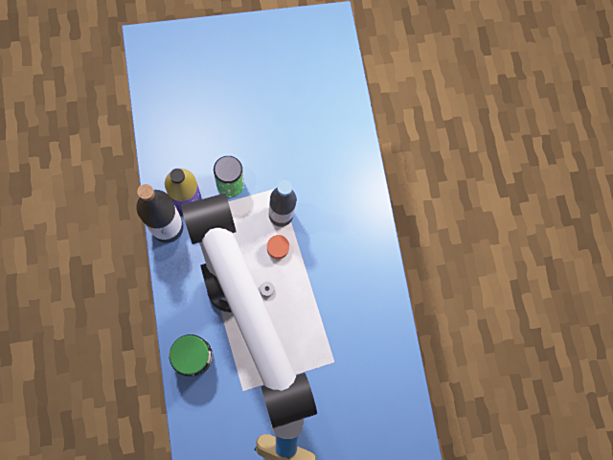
distance between the bottle at (282,204) and the jar at (191,356):
0.37 m.
point-to-point distance the cylinder at (278,246)–the spot at pixel (257,392):
0.33 m.
camera distance difference the spot at pixel (134,172) vs the bottle at (282,204):
1.12 m.
the spot at pixel (244,335) → the spot at pixel (138,226) length:
1.40 m.
the spot at pixel (134,172) to the spot at pixel (192,281) straight line:
1.14 m.
depth difference (the spot at pixel (192,281) farther than the spot at pixel (244,335)):
0.32 m.
distance camera to the cylinder at (278,246):
1.49 m.
